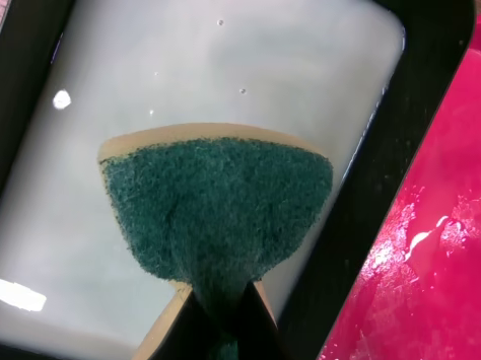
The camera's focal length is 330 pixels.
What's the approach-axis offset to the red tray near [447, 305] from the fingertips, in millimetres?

Approx. 98 millimetres.

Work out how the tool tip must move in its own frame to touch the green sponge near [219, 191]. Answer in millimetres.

1 millimetre left, 32 millimetres up, 8 millimetres forward.

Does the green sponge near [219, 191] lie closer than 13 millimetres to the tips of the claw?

No.

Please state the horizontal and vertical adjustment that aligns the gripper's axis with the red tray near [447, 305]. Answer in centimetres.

The gripper should go 15.7 centimetres right and 10.6 centimetres down.

